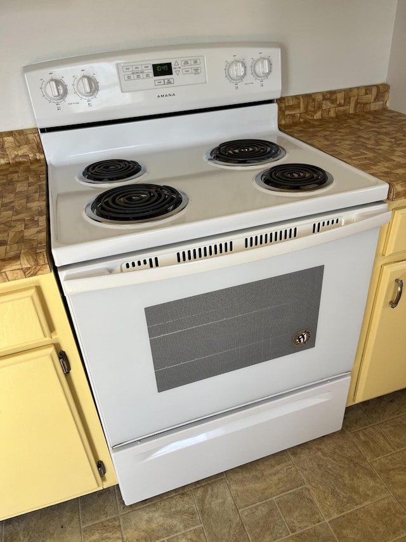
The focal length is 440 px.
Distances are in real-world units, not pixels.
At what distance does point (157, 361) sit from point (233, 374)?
230mm

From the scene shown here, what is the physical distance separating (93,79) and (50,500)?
1211 mm

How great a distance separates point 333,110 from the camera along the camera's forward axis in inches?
64.9

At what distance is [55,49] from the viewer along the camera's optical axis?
128cm

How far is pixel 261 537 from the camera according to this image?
1260mm

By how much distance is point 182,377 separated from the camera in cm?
111

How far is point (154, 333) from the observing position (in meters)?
1.01

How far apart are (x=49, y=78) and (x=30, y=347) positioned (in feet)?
2.51

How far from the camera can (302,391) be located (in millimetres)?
1303

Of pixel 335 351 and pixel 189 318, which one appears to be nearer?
pixel 189 318

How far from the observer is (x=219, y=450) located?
1315mm

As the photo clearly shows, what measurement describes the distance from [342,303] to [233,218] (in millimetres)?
444

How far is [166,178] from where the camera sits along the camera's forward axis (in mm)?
1188

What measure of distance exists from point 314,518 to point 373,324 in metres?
0.60

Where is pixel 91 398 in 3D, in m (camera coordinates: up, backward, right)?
(-0.33, -1.12, -0.29)

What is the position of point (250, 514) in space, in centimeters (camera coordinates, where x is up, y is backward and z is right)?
(-73, -132, 14)

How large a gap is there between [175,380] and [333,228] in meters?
0.54

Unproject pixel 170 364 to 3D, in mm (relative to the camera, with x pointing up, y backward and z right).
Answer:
(-229, -1072, -80)

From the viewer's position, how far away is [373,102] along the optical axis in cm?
168

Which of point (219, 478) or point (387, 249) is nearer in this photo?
point (387, 249)

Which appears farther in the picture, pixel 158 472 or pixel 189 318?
pixel 158 472
